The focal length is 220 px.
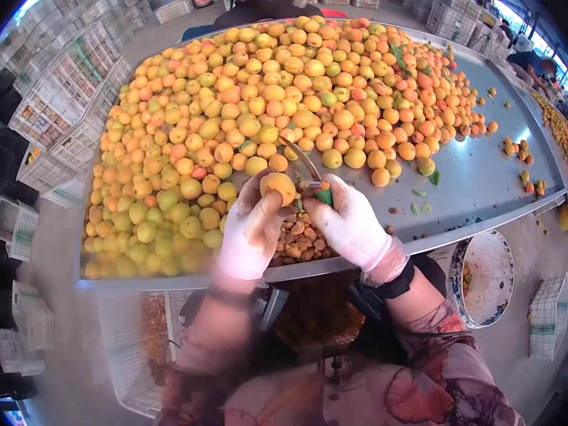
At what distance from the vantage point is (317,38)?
1.443 feet

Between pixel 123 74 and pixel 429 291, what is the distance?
1.347m

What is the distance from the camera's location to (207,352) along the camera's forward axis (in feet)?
0.819

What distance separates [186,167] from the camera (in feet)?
1.469

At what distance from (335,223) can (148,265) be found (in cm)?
38.2

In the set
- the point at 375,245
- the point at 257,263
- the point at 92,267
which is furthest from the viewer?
the point at 92,267

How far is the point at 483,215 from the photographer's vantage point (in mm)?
414

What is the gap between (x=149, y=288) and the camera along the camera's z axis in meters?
0.375

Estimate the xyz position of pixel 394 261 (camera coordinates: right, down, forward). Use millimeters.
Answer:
(132, 57, 232)

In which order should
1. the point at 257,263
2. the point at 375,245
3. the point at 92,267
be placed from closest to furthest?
the point at 375,245, the point at 257,263, the point at 92,267

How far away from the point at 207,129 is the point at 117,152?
287mm

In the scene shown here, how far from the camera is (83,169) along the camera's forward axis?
706mm

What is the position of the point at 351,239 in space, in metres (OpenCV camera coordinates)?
(0.076, 0.029, 0.238)

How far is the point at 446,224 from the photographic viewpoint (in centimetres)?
42.3

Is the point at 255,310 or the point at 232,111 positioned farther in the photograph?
the point at 232,111

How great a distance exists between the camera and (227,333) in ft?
0.874

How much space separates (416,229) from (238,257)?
0.392 m

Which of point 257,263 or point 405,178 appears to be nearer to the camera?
point 257,263

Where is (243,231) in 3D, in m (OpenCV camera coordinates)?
(-0.048, 0.022, 0.257)

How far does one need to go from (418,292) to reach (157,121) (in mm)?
672

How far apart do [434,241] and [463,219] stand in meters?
0.168

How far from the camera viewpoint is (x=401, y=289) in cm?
23.2
